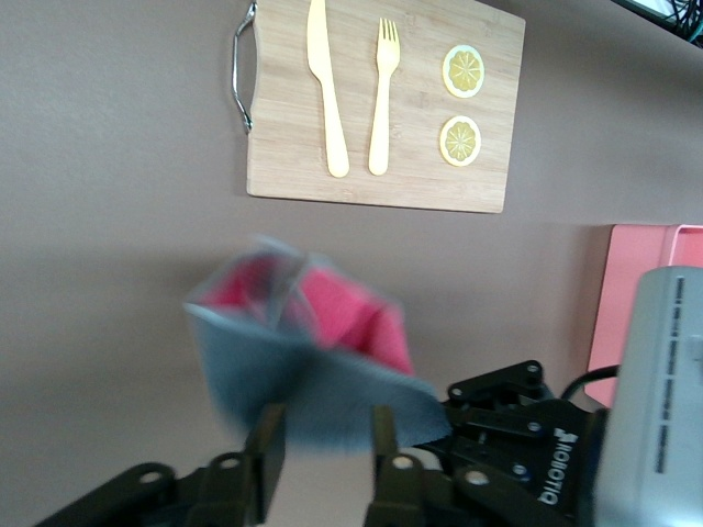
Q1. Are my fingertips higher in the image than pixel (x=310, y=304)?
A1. no

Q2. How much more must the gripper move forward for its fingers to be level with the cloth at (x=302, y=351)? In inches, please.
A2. 0.4

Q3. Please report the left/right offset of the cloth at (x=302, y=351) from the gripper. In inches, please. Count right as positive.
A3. -0.4

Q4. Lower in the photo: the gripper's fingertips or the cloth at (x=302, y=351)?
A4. the gripper's fingertips

